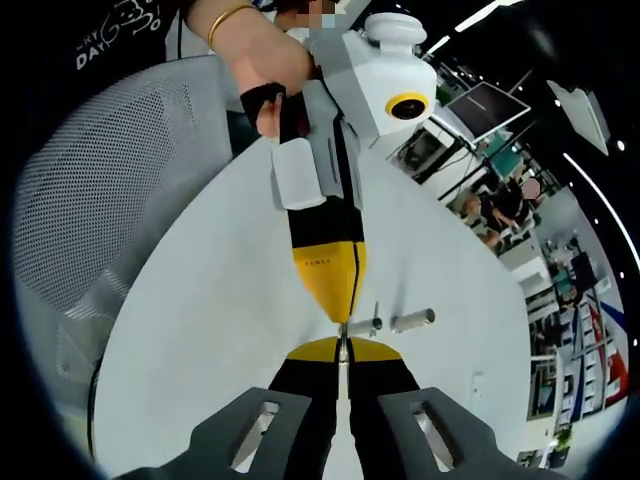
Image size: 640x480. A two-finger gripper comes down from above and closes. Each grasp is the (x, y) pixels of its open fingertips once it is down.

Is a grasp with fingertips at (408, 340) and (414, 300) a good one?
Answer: Yes

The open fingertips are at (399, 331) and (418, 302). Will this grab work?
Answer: Yes

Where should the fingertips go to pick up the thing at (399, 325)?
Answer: [[409, 306], [416, 335]]

